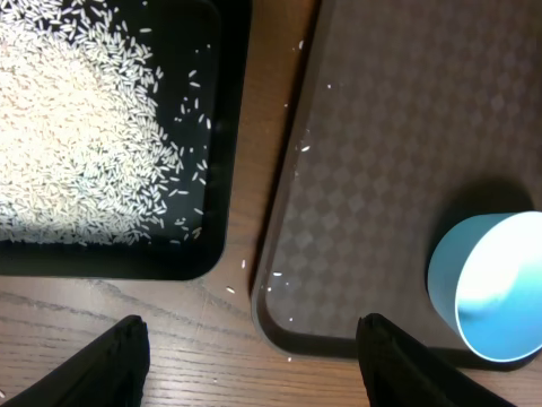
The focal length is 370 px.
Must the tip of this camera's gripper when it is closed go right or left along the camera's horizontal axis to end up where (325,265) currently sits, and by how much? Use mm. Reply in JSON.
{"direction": "right", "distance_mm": 49}

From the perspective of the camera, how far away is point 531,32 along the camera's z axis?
0.313 m

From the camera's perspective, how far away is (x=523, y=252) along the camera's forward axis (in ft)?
1.083

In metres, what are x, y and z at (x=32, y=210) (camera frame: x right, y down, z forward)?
(-0.150, 0.005, 0.221)

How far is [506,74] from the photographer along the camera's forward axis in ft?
1.024

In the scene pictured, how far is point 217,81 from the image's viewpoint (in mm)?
243

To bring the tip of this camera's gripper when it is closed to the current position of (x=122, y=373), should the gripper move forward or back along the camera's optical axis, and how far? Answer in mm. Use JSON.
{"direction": "back", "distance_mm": 17}

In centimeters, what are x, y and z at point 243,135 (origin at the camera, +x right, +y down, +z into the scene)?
(-2.0, -4.8, 25.7)

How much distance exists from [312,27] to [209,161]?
118 mm

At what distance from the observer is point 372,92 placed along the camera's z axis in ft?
0.913

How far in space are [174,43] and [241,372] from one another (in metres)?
0.244

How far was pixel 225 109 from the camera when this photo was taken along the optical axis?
0.777 ft

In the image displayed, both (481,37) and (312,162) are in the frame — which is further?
(481,37)

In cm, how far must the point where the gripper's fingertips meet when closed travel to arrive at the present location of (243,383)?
22.2

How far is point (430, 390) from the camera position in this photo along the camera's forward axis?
0.062m

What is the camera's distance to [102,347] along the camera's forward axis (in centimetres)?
7.2

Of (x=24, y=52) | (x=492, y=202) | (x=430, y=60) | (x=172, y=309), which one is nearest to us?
(x=24, y=52)

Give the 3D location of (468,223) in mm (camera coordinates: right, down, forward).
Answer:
(164, 17, 315)

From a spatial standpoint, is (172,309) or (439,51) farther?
(439,51)

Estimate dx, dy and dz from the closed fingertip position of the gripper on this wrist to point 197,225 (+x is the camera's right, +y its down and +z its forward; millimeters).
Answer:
(-45, -19, 160)

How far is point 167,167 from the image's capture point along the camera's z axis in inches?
9.55

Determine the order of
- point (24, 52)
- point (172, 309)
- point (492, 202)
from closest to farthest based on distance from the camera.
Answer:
point (24, 52), point (172, 309), point (492, 202)

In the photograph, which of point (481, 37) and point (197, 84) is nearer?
point (197, 84)

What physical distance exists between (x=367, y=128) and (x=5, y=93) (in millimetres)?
243

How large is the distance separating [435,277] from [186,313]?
20.3 centimetres

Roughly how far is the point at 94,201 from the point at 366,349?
20.0cm

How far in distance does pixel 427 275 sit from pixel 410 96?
0.490 feet
